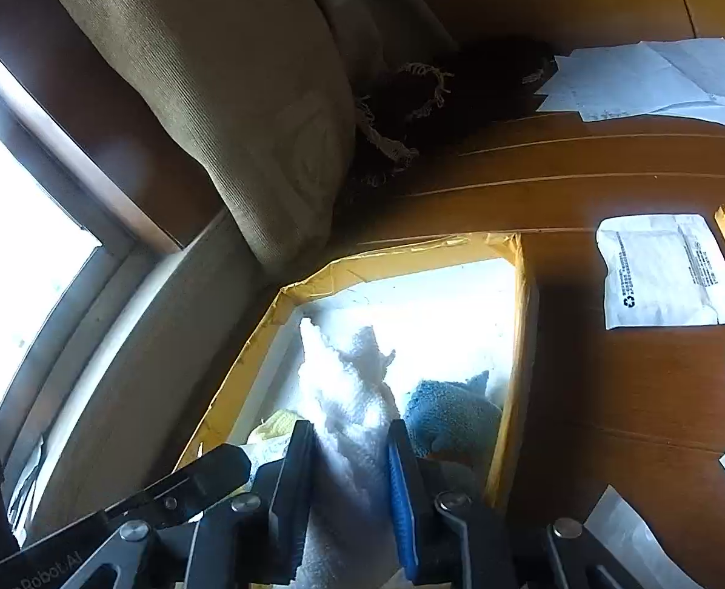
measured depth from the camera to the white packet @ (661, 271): 15 cm
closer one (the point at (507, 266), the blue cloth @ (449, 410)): the blue cloth @ (449, 410)
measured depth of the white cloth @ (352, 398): 12 cm
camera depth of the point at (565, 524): 6 cm
